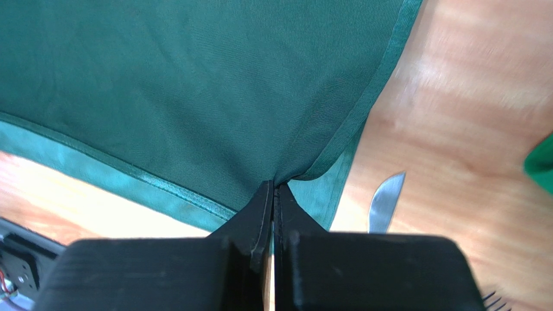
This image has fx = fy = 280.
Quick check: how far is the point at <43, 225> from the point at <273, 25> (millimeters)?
364

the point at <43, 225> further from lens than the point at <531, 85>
yes

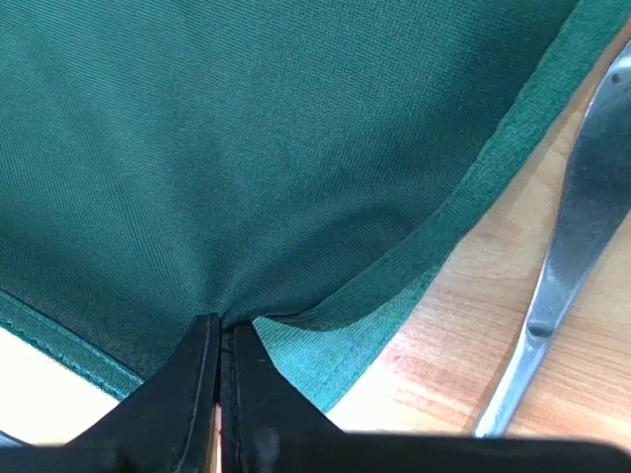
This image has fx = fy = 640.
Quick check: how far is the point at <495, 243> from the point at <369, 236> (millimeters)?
27

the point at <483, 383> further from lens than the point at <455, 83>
yes

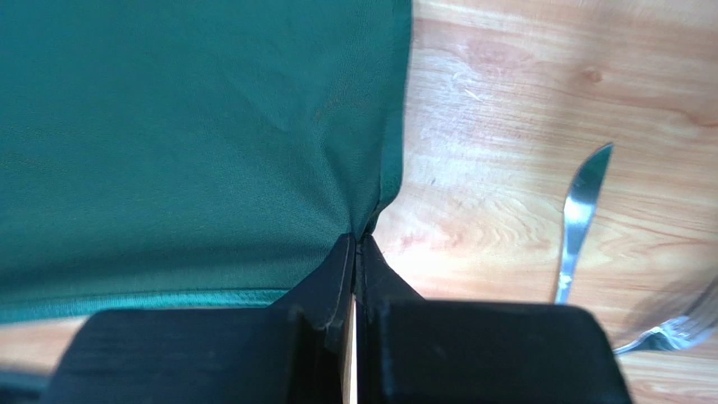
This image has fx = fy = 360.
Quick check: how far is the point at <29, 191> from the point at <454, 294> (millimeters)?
255

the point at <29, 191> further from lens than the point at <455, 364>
yes

